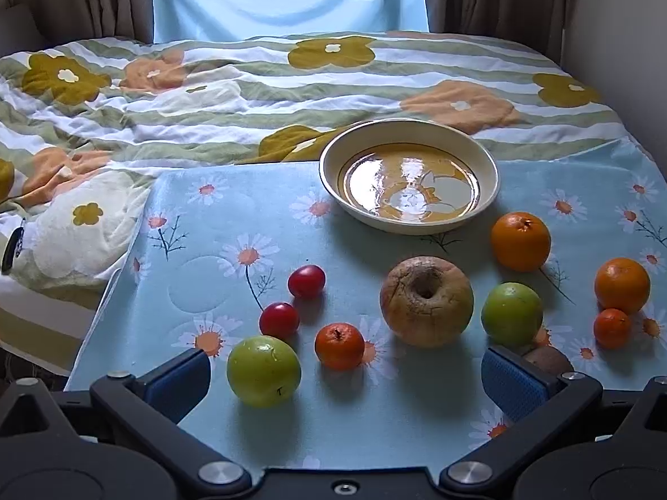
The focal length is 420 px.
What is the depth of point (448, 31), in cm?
150.0
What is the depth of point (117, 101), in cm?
106.4
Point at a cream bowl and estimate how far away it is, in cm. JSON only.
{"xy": [359, 137], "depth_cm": 51.2}
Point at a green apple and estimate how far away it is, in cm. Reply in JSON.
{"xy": [262, 364], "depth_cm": 28.4}
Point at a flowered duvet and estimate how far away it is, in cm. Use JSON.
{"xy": [64, 137], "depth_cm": 93.9}
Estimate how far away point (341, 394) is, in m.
0.317
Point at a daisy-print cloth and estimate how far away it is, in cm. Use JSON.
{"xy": [205, 273], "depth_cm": 40.3}
